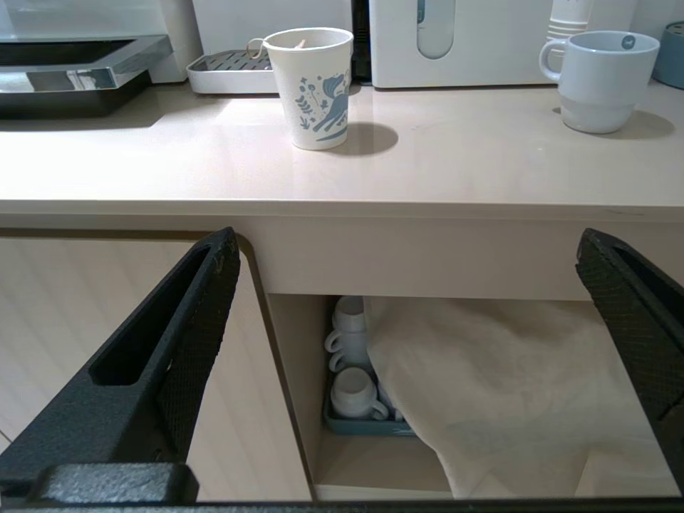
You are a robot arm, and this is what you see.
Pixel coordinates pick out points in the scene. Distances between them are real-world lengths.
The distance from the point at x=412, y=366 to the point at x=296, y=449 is 194 mm.
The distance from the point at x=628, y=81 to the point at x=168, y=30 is 499 mm.
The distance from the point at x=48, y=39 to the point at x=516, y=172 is 568 mm.
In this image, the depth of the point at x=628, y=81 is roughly 385 mm.
